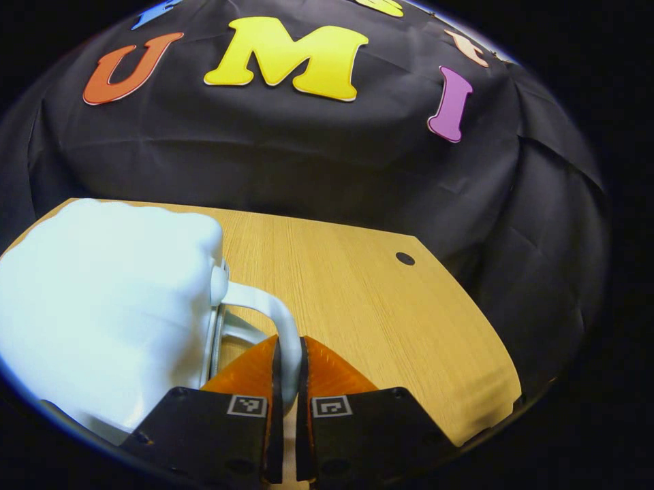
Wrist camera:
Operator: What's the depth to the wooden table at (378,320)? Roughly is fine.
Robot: Roughly 30 cm.
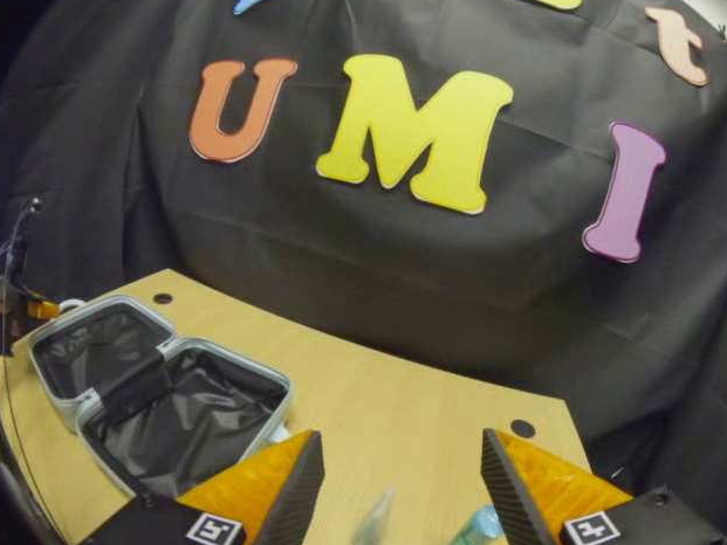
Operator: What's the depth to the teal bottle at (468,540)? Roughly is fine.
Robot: Roughly 23 cm.
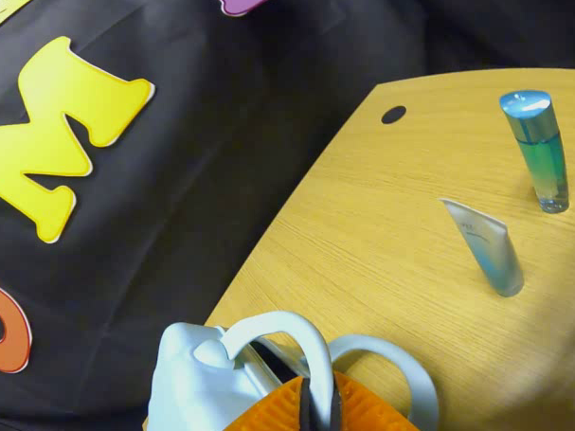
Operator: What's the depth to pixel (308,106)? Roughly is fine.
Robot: Roughly 51 cm.
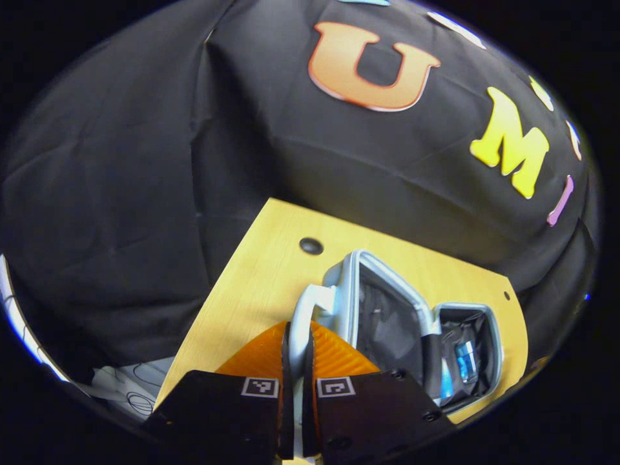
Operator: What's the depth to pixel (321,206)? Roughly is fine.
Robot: Roughly 55 cm.
